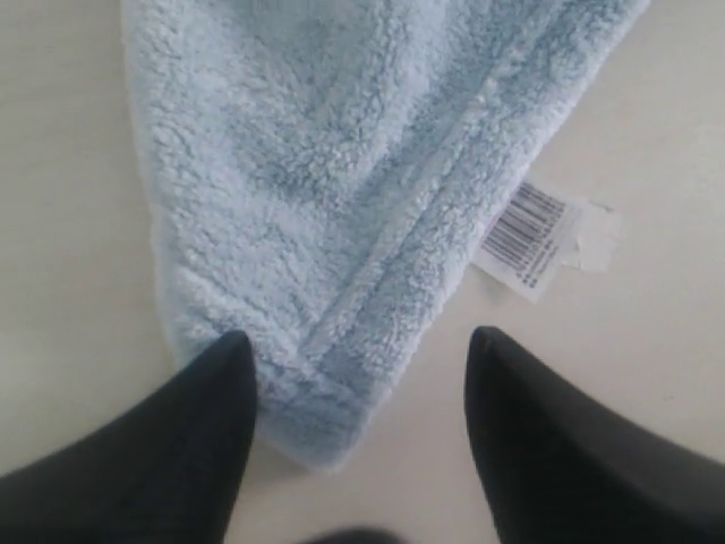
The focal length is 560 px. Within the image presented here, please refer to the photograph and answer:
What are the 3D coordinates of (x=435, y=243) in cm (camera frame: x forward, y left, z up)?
(13.6, -1.8, 0.1)

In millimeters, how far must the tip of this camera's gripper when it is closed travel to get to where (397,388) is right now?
22

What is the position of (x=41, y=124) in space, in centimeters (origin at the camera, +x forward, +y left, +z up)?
(13.8, 7.8, 3.0)

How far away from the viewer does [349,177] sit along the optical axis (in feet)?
0.44

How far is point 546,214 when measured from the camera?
0.495 ft

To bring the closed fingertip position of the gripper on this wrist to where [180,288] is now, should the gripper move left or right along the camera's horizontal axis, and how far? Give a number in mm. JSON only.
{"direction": "left", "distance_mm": 41}

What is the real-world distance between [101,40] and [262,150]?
54 millimetres

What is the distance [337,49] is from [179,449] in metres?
0.10

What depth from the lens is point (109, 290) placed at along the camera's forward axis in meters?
0.14

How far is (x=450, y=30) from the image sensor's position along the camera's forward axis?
0.14m

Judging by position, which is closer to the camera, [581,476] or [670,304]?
[581,476]

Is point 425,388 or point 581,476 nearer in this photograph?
point 581,476

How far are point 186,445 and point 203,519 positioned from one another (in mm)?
17

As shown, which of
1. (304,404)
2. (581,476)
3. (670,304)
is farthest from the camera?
(670,304)

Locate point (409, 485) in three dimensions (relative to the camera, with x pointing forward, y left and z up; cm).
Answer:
(13.8, -1.2, -5.9)

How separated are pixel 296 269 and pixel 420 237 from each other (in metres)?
0.03

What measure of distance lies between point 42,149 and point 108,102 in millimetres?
19

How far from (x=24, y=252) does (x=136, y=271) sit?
26 millimetres

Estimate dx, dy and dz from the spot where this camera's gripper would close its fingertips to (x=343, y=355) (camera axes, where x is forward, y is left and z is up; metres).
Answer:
(0.013, 0.006, 0.006)

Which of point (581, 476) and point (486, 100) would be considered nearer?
point (581, 476)

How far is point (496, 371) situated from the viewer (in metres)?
0.10

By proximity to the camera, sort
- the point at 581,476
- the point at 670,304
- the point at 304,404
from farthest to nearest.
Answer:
the point at 670,304 → the point at 304,404 → the point at 581,476

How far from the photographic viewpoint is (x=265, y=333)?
126mm

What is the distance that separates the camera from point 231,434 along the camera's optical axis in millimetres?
100

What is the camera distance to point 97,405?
13.2 cm

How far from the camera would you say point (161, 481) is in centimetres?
6.5

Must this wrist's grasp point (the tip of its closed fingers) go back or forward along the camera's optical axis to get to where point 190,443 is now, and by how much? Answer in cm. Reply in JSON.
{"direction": "back", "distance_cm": 4.2}
